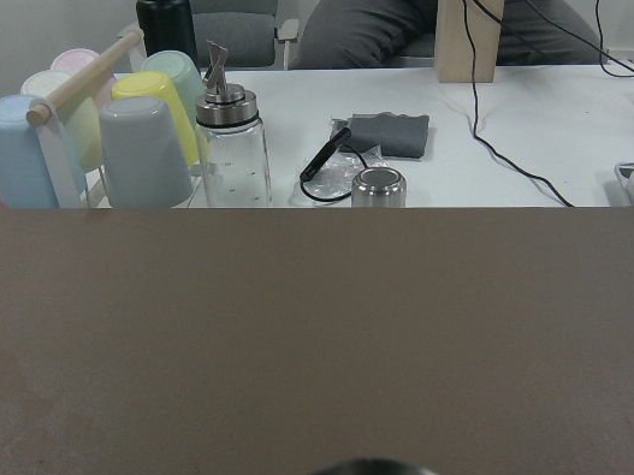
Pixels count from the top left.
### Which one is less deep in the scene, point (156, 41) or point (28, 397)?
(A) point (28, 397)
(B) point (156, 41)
A

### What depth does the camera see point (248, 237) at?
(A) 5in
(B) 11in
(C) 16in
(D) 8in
C

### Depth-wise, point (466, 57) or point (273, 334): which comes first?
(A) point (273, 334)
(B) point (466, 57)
A

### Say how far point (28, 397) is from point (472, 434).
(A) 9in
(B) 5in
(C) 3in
A

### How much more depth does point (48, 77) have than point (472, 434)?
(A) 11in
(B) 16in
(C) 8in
A

